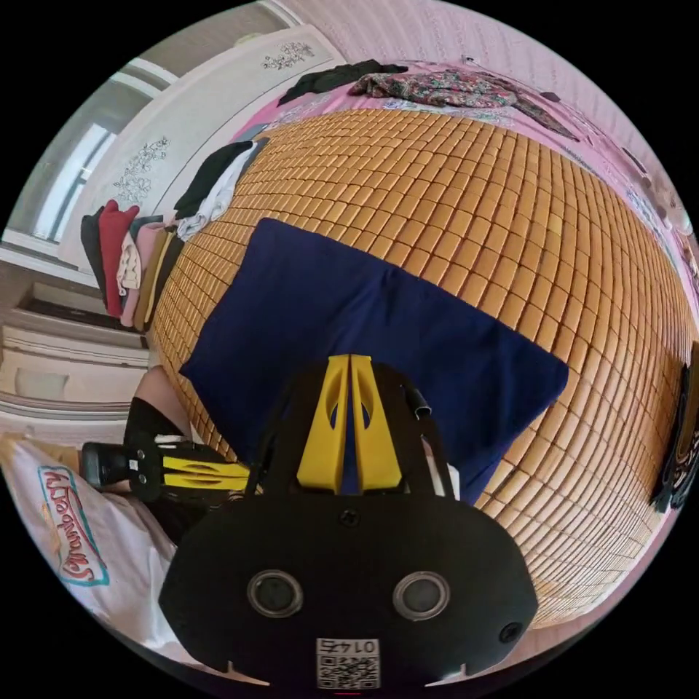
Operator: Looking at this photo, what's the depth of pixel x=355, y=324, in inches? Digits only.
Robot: 7.8
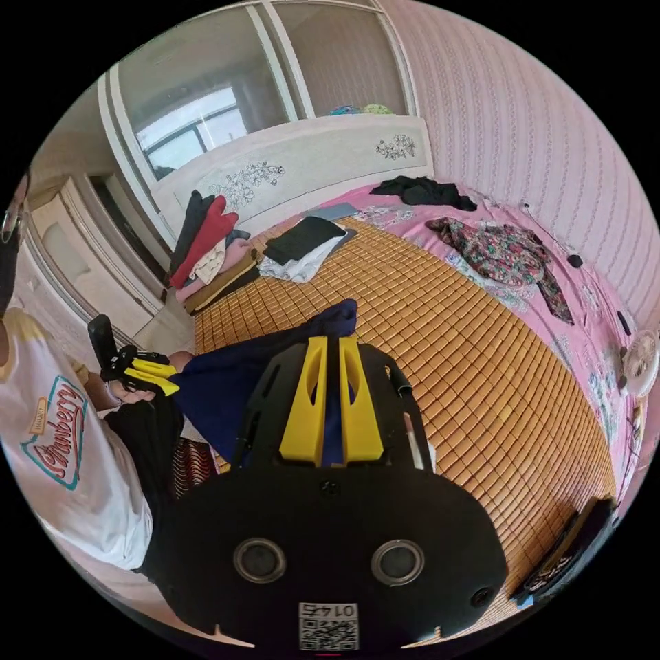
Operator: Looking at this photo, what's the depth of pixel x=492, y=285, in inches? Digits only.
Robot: 16.7
